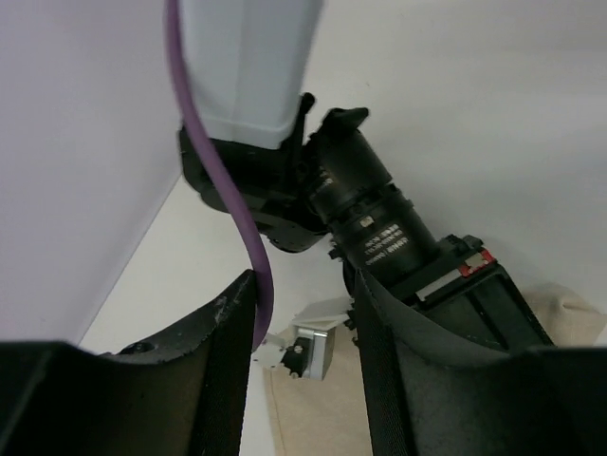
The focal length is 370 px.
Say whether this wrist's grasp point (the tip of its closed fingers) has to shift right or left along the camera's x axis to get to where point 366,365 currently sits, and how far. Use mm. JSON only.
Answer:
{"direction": "right", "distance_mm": 19}

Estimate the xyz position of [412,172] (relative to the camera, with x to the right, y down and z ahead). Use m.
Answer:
(0.099, -0.055, 0.357)

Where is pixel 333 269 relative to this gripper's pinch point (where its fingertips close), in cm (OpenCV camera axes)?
(2.6, 2.0, 21.7)

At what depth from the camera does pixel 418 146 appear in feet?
1.193

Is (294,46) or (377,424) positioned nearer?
(377,424)

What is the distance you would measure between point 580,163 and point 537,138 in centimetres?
4.0

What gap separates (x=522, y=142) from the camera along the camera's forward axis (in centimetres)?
30.6

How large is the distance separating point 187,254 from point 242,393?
42.8 cm

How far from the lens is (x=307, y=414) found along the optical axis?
1.059ft

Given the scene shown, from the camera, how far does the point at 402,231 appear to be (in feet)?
0.740

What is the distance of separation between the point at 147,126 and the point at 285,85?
491mm

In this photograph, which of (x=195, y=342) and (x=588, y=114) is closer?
(x=195, y=342)

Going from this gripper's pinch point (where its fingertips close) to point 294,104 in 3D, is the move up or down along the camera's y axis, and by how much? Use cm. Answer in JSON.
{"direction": "up", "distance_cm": 7.8}

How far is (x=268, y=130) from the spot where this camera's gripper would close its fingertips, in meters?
0.077

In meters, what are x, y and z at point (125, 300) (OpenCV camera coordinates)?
(-0.275, 0.107, 0.554)

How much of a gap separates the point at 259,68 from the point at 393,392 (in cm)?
13.3

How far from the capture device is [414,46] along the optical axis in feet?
1.357

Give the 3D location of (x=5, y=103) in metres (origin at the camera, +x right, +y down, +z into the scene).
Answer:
(-0.375, -0.156, 0.454)

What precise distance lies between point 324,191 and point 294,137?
0.041m

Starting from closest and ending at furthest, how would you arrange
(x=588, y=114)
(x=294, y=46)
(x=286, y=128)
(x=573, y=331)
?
1. (x=294, y=46)
2. (x=286, y=128)
3. (x=573, y=331)
4. (x=588, y=114)

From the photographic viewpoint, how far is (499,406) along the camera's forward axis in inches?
1.60

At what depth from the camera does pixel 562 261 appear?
0.849 feet

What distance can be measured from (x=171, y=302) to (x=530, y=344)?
417mm

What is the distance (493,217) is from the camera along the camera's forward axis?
298 millimetres

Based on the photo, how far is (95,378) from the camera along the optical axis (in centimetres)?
4.2

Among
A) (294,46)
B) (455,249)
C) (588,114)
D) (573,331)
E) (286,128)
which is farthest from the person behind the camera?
(588,114)

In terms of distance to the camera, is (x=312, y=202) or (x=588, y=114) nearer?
(x=312, y=202)
